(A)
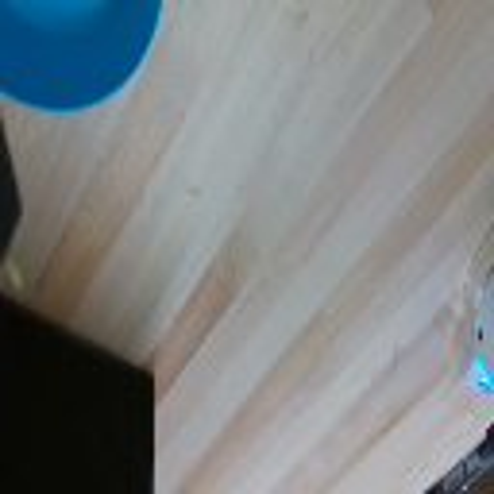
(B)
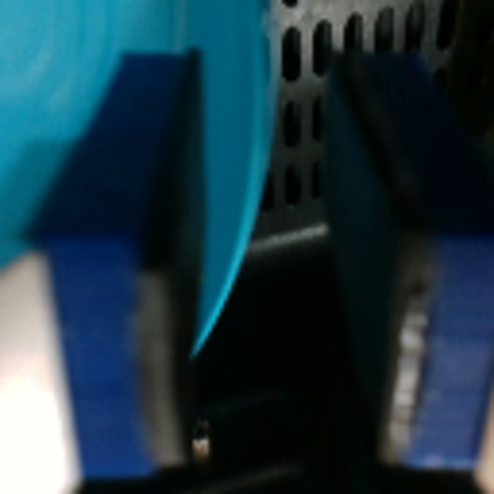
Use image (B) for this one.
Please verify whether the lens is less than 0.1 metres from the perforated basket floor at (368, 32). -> no
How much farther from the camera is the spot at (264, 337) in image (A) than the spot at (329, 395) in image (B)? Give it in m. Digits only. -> 0.093
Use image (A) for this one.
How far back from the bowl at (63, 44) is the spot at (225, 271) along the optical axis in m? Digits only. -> 0.101
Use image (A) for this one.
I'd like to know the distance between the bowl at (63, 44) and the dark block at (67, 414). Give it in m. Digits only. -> 0.180
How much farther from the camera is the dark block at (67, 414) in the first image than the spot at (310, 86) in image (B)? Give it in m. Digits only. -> 0.055
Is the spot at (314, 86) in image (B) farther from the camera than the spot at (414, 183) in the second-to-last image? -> no
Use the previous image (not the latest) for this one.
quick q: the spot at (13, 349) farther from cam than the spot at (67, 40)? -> yes
